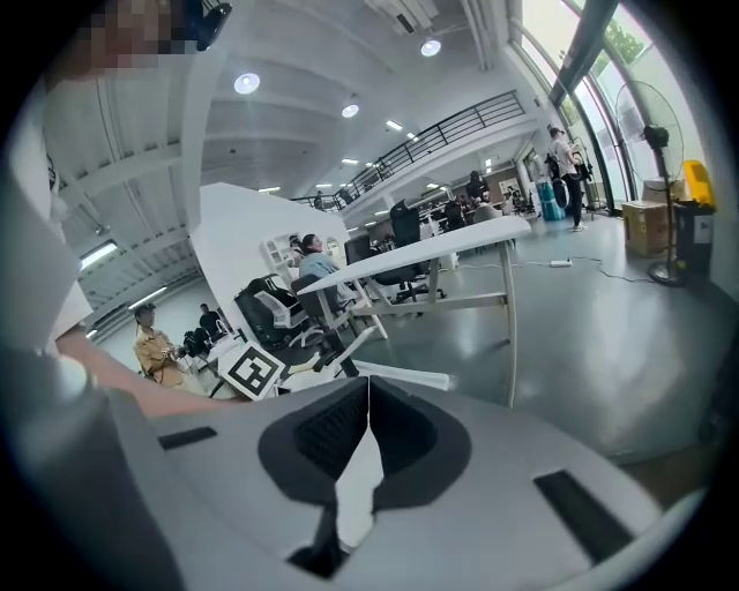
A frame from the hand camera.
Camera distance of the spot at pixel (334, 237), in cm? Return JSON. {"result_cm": 481}
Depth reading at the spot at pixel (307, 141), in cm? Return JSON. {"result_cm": 443}
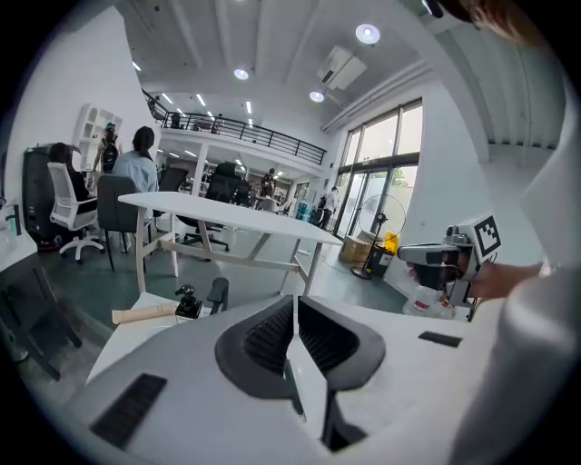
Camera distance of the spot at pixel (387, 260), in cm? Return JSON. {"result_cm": 227}
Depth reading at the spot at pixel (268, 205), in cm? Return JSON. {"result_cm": 299}
